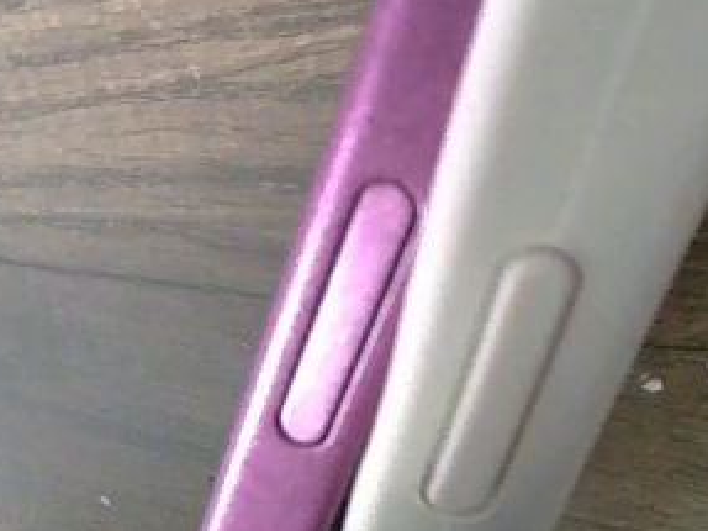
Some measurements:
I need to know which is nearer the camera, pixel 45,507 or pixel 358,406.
pixel 358,406

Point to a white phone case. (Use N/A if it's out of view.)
664,45

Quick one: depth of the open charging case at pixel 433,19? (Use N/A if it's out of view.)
N/A

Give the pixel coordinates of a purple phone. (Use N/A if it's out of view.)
368,292

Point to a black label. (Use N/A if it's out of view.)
N/A

